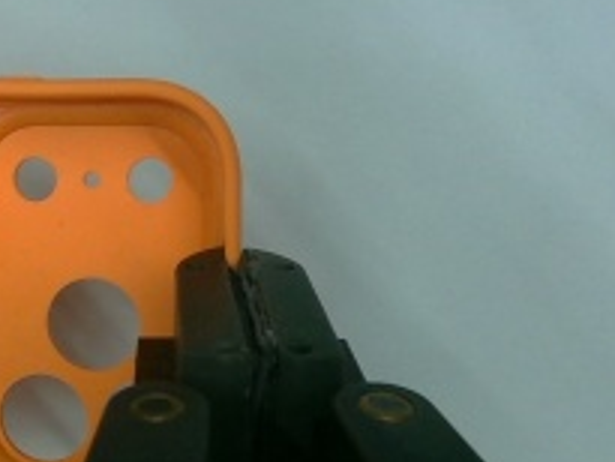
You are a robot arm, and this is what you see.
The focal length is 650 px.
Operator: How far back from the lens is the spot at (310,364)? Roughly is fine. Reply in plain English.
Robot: Looks like 7 cm.
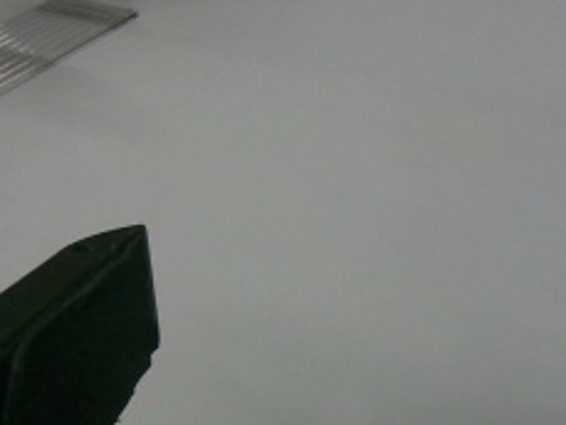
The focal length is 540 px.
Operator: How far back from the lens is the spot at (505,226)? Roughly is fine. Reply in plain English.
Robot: Looks like 21 cm.
